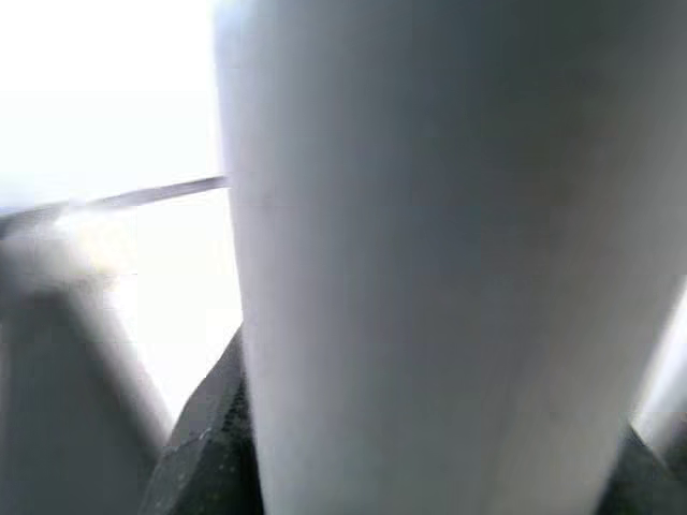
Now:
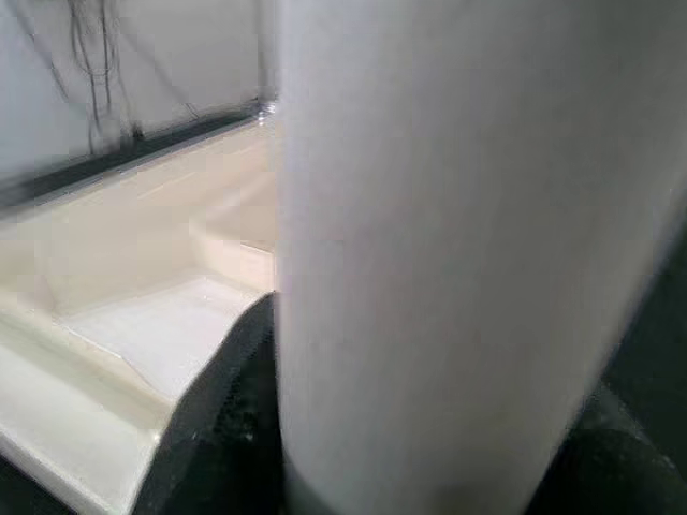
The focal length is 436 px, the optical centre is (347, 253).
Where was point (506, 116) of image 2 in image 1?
out of view
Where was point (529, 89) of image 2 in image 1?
out of view
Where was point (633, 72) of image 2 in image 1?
out of view
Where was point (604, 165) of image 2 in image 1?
out of view
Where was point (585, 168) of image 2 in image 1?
out of view
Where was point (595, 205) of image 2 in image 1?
out of view
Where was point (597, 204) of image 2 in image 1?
out of view
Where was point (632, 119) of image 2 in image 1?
out of view
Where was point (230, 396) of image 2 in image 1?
on the gripper
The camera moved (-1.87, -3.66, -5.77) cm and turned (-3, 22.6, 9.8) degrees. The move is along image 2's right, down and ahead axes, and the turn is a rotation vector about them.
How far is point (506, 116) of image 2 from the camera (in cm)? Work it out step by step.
In image 1: out of view, so can't triangulate
Depth by eye ≈ 4.2 cm
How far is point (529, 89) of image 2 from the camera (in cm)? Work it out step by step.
In image 1: out of view, so can't triangulate
Depth by eye ≈ 4.1 cm
